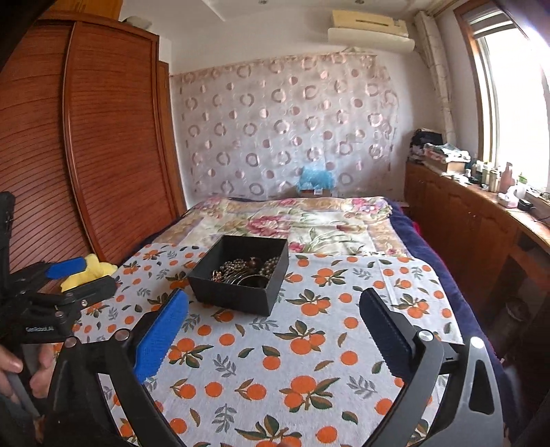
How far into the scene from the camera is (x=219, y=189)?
2279mm

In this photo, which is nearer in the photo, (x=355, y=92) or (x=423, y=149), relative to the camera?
(x=423, y=149)

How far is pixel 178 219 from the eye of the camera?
4.451 feet

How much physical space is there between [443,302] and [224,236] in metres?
0.41

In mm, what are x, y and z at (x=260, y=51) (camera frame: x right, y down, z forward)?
(-140, -1825, 1563)

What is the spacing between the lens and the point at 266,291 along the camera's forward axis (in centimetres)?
26.3

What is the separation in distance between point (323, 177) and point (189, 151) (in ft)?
4.86

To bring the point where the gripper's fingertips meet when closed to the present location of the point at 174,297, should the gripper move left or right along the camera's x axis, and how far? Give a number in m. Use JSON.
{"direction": "left", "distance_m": 0.052}

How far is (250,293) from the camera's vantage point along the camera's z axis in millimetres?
270

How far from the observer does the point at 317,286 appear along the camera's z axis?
33.4 cm

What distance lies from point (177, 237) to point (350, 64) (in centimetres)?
211.7

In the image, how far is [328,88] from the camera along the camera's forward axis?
1.65 m

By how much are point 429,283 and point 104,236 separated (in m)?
1.21

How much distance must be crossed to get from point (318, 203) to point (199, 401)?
1365 millimetres

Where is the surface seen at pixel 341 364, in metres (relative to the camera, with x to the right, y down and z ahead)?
(0.079, 0.156, 0.206)

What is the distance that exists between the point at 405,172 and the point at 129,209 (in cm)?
240.4

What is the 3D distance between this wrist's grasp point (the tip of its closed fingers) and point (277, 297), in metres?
0.20

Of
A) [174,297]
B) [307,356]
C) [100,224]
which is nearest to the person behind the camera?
[174,297]

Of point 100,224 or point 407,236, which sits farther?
point 407,236

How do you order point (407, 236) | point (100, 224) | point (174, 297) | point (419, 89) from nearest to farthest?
point (174, 297)
point (100, 224)
point (407, 236)
point (419, 89)

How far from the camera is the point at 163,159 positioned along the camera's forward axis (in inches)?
48.18

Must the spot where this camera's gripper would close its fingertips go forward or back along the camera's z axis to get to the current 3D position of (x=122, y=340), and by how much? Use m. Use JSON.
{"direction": "back", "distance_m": 0.071}

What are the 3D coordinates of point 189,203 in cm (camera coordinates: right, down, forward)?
(-101.4, -34.0, 239.5)

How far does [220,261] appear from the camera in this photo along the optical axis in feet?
1.26

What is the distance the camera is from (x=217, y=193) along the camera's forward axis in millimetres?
2304

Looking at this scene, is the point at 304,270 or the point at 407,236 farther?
the point at 407,236

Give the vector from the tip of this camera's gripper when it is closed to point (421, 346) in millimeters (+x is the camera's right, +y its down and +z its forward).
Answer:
(52, 5, -75)
